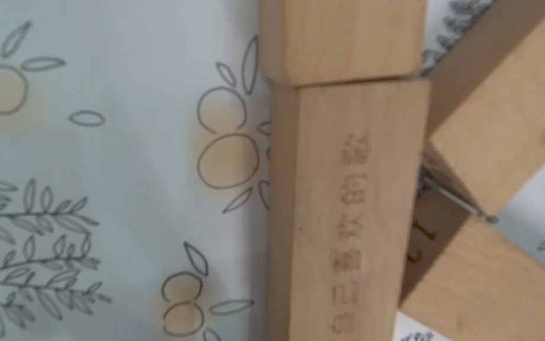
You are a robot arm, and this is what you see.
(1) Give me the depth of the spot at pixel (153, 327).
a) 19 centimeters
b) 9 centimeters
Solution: b
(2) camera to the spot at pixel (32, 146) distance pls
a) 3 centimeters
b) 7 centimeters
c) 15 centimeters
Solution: b
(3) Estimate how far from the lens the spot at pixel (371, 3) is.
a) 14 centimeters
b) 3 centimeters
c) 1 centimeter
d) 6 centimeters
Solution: d
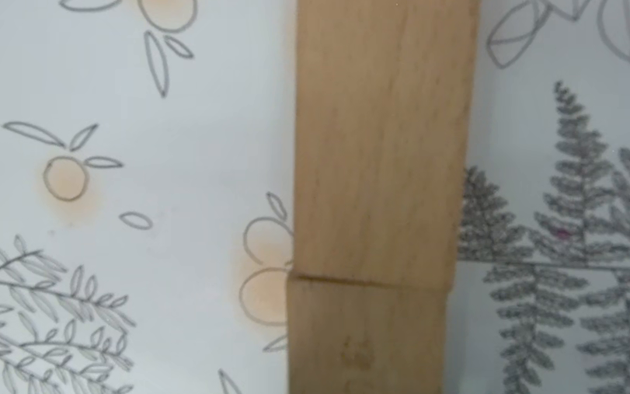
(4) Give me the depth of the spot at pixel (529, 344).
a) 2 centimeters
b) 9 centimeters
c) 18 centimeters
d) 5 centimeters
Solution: b
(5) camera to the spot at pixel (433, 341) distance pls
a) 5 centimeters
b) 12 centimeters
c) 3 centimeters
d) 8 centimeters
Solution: d
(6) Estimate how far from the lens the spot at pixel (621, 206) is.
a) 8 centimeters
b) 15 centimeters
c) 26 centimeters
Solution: a
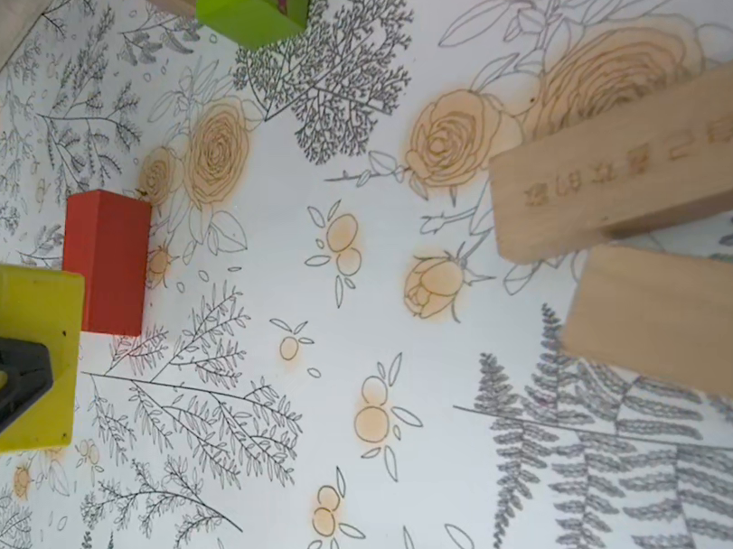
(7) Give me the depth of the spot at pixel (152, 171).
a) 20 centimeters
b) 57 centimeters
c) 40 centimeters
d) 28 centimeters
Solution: d
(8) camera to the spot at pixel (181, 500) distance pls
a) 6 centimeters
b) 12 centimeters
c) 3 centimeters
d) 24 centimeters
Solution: d
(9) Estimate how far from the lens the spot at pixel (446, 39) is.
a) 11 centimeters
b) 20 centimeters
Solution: b
